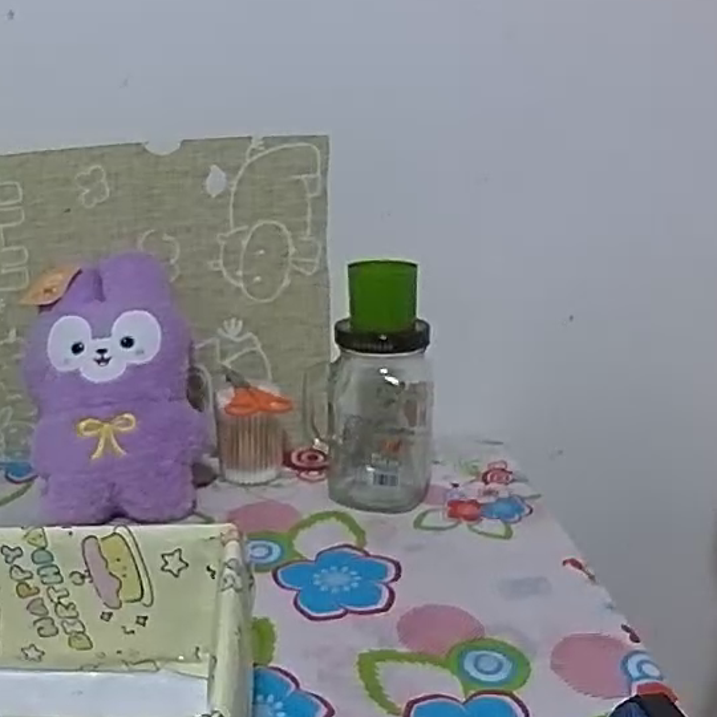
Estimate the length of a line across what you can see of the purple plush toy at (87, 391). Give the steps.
True span ≈ 12.4 cm
Opposite edges: (31, 397), (186, 383)
Apparent span = √((186 − 31)² + (397 − 383)²) = 156 px
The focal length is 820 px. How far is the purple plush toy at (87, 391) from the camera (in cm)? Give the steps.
Distance = focal length × true span ÷ apparent span = 820 × 12.4 ÷ 156 = 65.2 cm
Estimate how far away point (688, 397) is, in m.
0.754
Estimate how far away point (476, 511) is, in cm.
62.6
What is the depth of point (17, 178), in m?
0.660
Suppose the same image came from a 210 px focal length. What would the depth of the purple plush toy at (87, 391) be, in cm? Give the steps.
Distance = focal length × true span ÷ apparent span = 210 × 12.4 ÷ 156 = 16.7 cm
